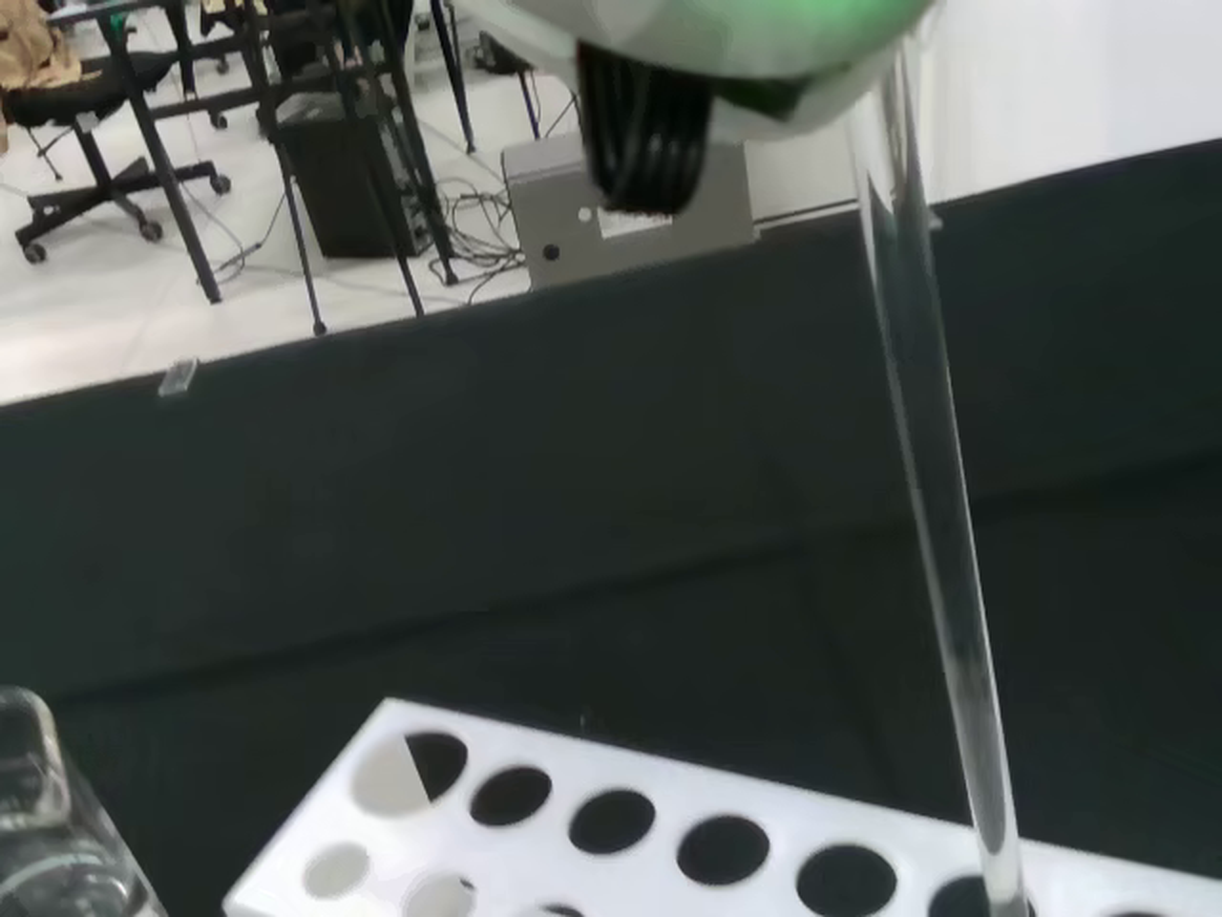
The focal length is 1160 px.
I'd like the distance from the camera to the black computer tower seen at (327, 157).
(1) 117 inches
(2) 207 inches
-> 1
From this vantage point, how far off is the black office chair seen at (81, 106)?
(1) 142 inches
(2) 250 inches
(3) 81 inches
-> 1
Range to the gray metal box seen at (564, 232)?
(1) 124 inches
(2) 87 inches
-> 2
